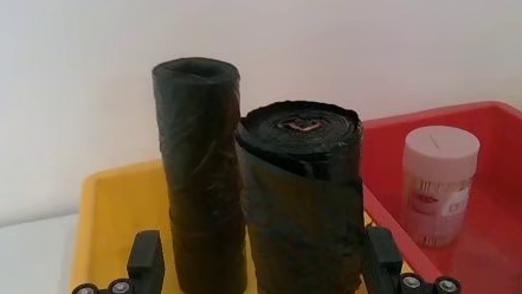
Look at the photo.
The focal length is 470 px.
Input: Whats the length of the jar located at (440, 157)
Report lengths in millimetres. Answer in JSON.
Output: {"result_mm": 95}
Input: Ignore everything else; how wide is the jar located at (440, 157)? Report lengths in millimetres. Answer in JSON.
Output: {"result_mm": 50}
